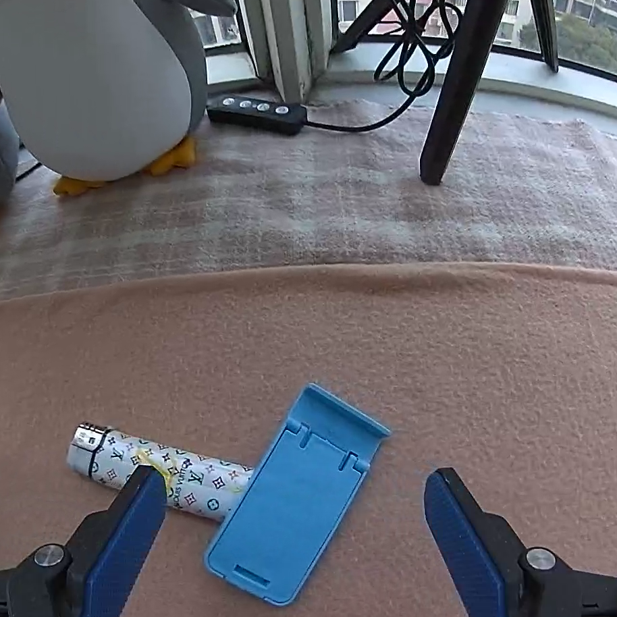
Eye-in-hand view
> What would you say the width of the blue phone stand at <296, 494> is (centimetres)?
3.6 cm
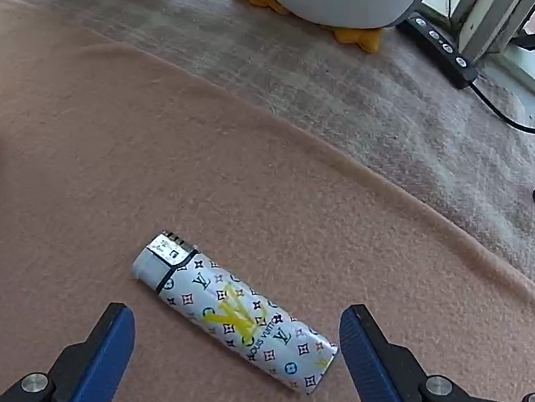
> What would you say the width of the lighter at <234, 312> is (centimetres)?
2.2 cm
